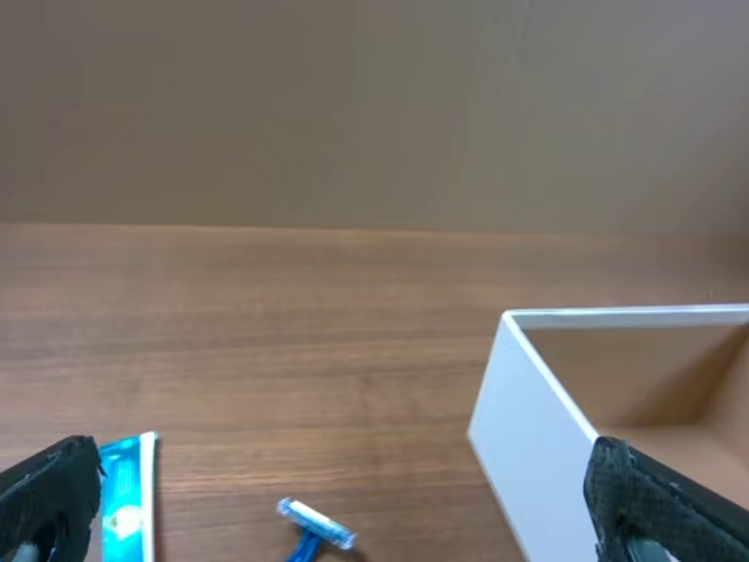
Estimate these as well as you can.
Question: Does the blue razor lie left or right of the jaws?
Answer: left

Question: how far left-right is the teal toothpaste tube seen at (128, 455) relative to the hand
In centimeters, please. Leave out the unit. Use signs: + is right.
Answer: -12.8

Question: Would the hand remain short of the teal toothpaste tube following a 7 centimetres forward move along its axis? Reply YES or NO.
Answer: YES.

